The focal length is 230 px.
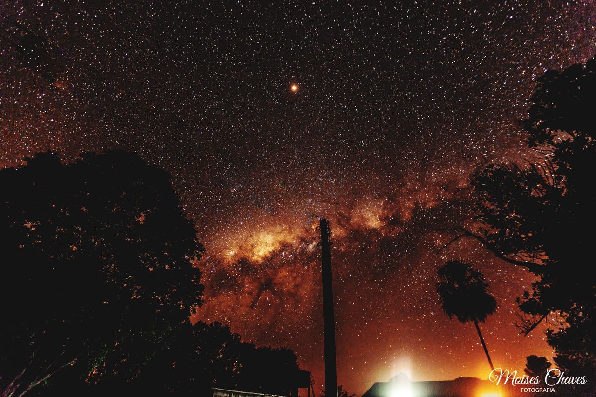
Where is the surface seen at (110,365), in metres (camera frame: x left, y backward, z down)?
(9.57, -11.91, 8.49)

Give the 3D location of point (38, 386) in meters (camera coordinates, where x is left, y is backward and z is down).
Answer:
(11.72, -10.58, 8.48)

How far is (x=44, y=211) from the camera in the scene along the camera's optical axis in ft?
33.2

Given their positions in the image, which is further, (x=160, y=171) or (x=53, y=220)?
(x=160, y=171)

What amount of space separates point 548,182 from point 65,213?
68.9 ft

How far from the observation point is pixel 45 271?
9312 mm

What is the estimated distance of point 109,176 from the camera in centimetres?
1196

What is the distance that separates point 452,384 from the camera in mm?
21406

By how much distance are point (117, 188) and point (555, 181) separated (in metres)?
20.1

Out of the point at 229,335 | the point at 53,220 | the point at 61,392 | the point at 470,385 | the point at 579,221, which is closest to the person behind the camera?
the point at 579,221

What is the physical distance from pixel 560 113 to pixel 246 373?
125 ft

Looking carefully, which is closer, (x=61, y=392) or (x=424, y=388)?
(x=61, y=392)

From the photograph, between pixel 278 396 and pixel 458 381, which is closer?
pixel 278 396

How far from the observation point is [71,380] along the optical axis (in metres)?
12.6

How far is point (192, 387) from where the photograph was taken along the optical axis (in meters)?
22.2

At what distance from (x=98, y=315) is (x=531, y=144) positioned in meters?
21.2

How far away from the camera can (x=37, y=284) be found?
9.02 metres

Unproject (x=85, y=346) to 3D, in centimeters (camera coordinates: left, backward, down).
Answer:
(923, -1016, 641)

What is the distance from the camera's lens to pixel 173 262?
517 inches

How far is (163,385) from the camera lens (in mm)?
20688

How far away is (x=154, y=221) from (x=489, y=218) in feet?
56.5

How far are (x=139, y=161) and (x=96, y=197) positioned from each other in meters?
2.81

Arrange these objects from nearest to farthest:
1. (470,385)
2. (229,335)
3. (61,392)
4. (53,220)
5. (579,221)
(579,221) → (53,220) → (61,392) → (470,385) → (229,335)
